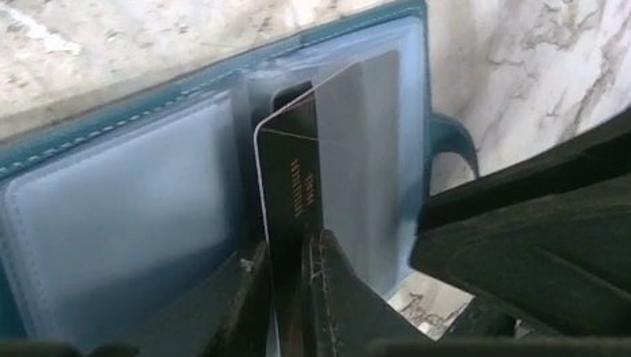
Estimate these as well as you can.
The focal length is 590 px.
Query: In this picture, how far from the camera is pixel (71, 246) in cm? Return JSON.
Result: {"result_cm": 11.1}
Query: Can you tell how far pixel (413, 304) is from the camera in cm? Return JSON.
Result: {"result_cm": 25.0}
Query: Which sits in front relative to the camera, pixel (175, 173) or pixel (630, 159)? Return JSON.
Result: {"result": "pixel (175, 173)"}
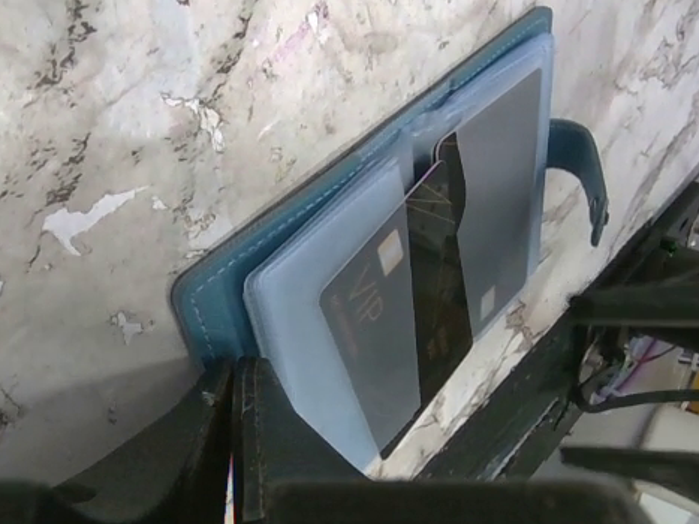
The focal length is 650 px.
Query: In this picture, how far from the camera is pixel (623, 369) in cm? Return JSON.
Result: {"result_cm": 47.9}
Query: Can you tell how far pixel (210, 77) is from the camera in cm? Return JSON.
Result: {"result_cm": 12.1}
Query: Which sits in front relative to the camera, pixel (469, 366) or pixel (318, 202)? Return JSON.
Result: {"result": "pixel (318, 202)"}
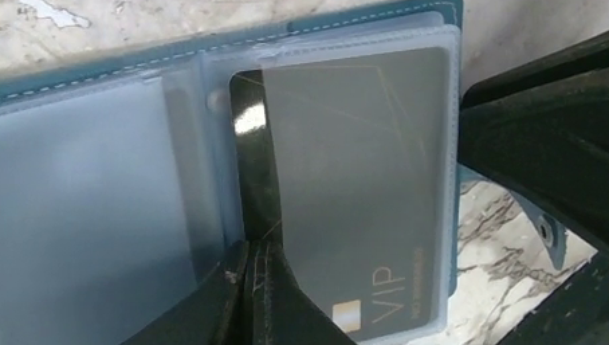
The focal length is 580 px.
Query: In this picture, how far from the camera is pixel (464, 274) in cm? Return JSON.
Result: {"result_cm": 21.8}
Query: Can you tell how far pixel (409, 159) is from the camera in cm? Return JSON.
Result: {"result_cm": 16.2}
Query: Which sits in front relative to the camera, pixel (462, 10) or pixel (2, 95)? Return JSON.
Result: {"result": "pixel (2, 95)"}
